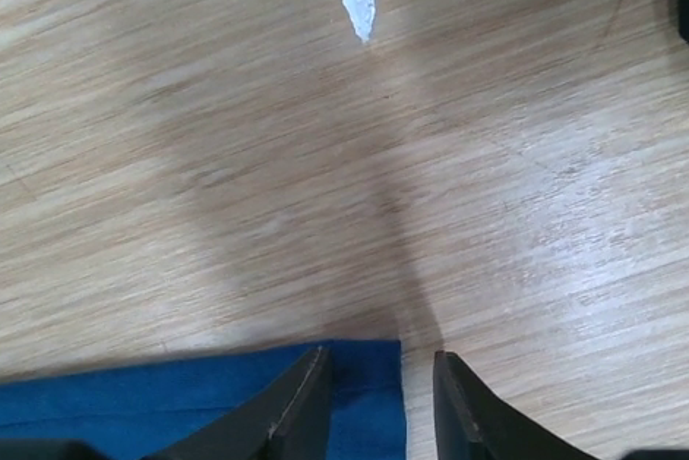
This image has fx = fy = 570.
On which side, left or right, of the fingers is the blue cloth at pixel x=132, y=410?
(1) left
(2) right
1
